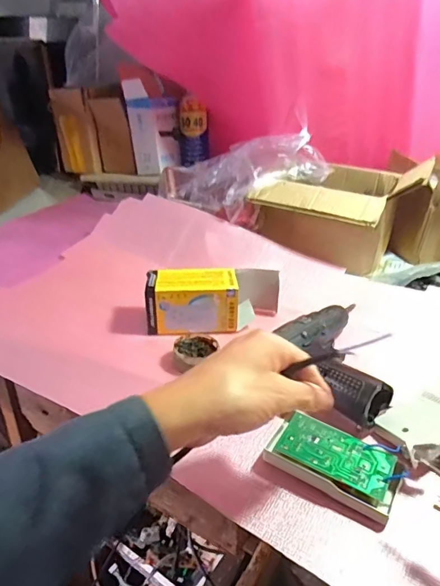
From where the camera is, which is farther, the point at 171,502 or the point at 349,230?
the point at 349,230

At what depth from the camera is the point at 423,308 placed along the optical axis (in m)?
0.608

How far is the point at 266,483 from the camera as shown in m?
0.399

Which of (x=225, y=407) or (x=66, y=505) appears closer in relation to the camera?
(x=66, y=505)

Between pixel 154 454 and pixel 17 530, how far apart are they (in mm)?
83

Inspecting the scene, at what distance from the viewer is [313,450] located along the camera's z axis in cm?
39.6

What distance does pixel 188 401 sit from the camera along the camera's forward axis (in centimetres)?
28.7

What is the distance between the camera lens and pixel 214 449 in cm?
41.5

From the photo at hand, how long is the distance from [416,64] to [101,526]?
2.627ft

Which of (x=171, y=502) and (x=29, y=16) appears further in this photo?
(x=29, y=16)

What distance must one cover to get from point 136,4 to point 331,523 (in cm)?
79.6

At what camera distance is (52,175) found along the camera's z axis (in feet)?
3.770

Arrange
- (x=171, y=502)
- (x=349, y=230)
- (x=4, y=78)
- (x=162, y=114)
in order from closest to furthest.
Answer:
1. (x=171, y=502)
2. (x=349, y=230)
3. (x=162, y=114)
4. (x=4, y=78)

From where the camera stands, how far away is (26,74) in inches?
43.43

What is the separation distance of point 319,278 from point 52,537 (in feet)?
1.703

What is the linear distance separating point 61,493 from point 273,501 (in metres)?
0.197

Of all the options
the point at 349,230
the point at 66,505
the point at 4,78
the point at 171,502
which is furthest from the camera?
the point at 4,78

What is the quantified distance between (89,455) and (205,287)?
317 millimetres

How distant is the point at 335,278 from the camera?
67.3 cm

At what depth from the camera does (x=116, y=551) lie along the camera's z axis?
0.873 metres

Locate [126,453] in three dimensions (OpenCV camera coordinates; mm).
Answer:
(-57, 98, 270)

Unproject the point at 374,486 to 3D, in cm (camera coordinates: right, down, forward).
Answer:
(12.9, 16.2, 36.8)

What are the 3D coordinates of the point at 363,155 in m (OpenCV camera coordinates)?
(0.279, -0.267, 0.861)
